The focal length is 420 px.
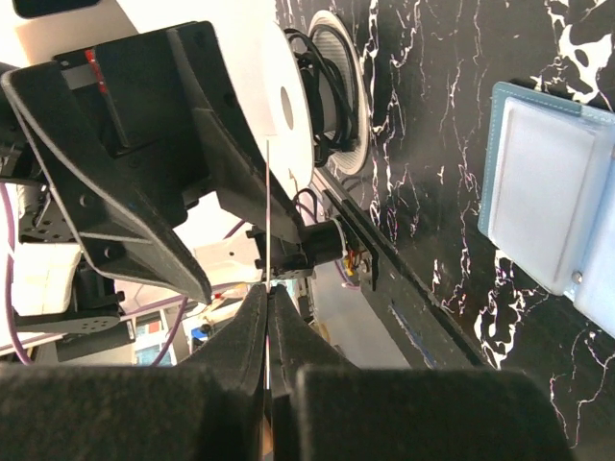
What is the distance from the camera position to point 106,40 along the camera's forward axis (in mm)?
191

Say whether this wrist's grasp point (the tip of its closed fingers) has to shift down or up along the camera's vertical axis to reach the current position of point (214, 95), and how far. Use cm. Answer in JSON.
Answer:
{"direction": "up", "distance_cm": 8.7}

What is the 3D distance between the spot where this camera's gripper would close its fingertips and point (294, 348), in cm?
6.5

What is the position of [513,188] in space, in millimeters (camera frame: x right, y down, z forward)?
(120, -24, 253)

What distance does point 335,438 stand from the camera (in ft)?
0.097

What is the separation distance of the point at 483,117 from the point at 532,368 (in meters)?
0.174

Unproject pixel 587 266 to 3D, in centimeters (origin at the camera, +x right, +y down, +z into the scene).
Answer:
(13.9, 1.8, 21.8)

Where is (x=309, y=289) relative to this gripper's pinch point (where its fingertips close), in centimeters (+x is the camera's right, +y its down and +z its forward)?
(1.8, 14.1, 100.0)

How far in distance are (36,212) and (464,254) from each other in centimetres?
32.8

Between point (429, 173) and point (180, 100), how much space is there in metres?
0.225

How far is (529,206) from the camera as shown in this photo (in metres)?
0.243

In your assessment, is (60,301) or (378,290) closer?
(60,301)

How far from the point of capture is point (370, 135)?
462 mm

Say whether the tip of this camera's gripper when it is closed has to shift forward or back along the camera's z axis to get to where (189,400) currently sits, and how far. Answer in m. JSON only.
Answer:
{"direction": "back", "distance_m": 0.117}

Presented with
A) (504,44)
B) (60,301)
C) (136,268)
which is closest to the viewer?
(136,268)

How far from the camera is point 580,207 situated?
21.2 centimetres

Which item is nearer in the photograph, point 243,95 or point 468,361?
point 468,361

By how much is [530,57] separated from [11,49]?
2.362 feet

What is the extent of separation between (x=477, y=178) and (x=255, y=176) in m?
0.177

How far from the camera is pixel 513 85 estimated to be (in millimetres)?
239

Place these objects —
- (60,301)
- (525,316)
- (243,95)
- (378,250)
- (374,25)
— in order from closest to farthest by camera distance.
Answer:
1. (525,316)
2. (374,25)
3. (60,301)
4. (378,250)
5. (243,95)

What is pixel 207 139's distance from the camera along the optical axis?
217 mm

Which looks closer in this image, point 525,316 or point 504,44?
point 504,44

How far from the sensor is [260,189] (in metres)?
0.198

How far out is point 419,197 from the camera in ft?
1.278

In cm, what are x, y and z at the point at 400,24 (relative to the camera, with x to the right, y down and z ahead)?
(7.4, -16.5, 34.1)

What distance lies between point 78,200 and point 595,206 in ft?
0.793
